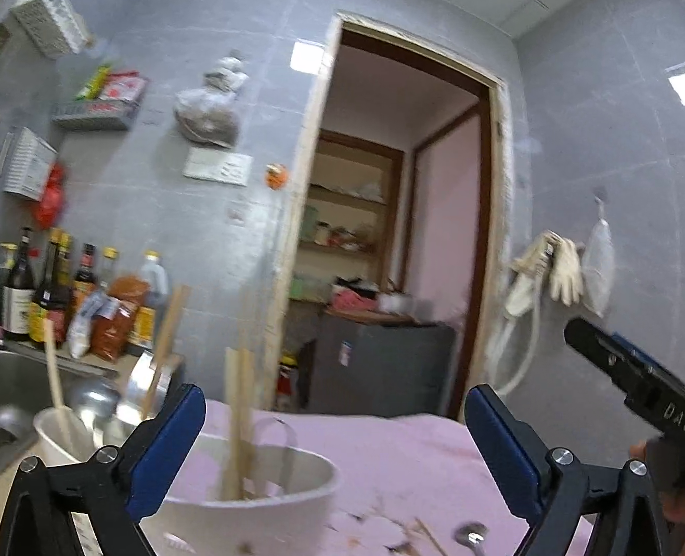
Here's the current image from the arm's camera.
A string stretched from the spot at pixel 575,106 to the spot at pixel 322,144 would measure 1719 millimeters.
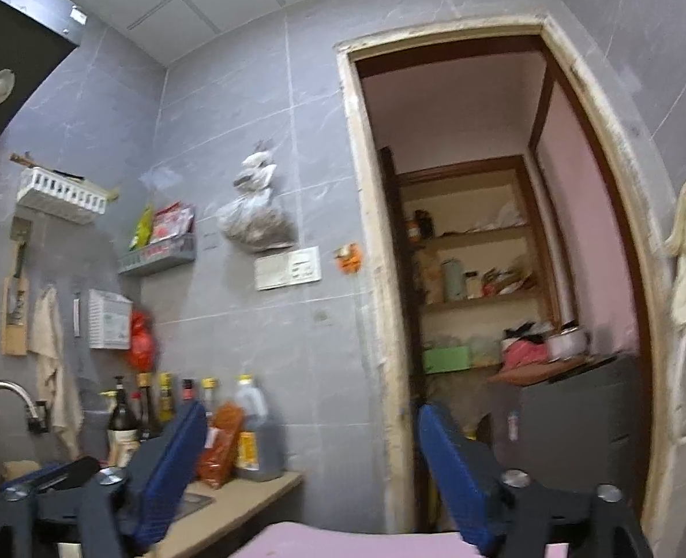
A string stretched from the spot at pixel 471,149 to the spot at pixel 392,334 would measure 1728 millimeters.
